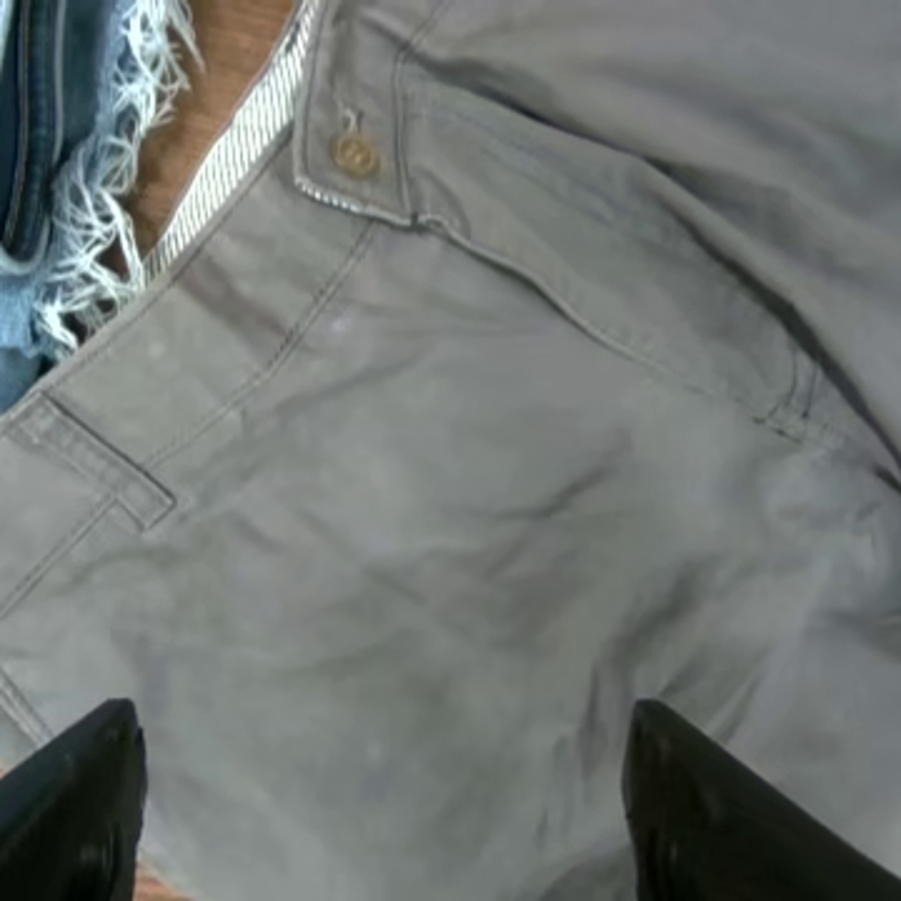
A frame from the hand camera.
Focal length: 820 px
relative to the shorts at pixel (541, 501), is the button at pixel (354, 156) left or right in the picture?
Left
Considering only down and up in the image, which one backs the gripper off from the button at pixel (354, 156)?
Down
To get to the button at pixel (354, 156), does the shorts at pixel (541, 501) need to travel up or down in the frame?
Up
